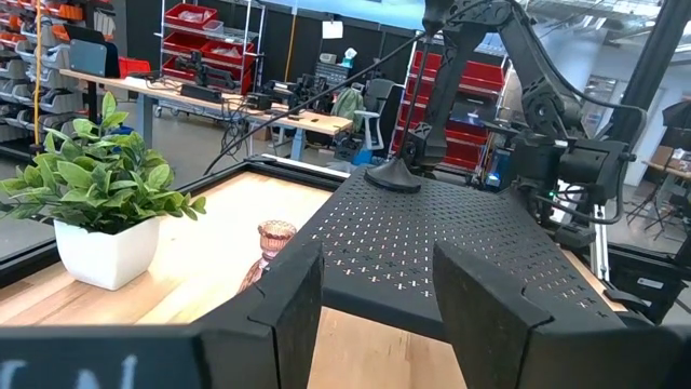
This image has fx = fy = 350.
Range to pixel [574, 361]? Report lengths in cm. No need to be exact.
Approximately 5 cm.

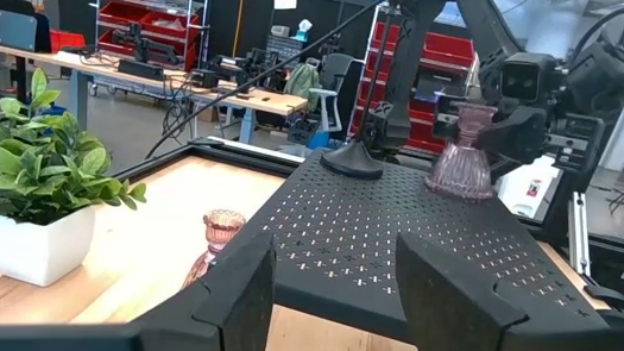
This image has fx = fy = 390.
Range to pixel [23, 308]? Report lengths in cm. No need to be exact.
Approximately 31 cm.

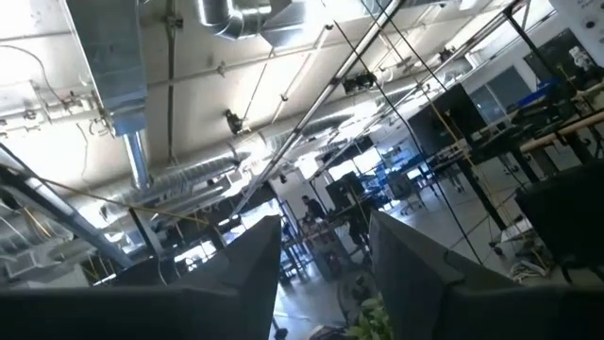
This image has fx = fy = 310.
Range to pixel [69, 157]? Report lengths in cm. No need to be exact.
Approximately 323 cm.

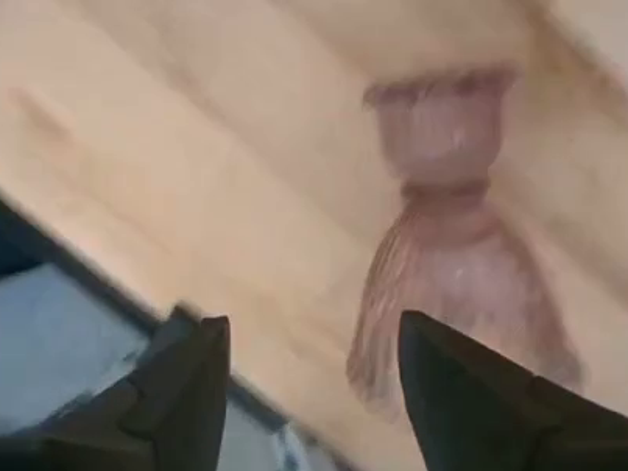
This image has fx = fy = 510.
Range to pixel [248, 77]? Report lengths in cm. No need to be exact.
Approximately 16 cm.

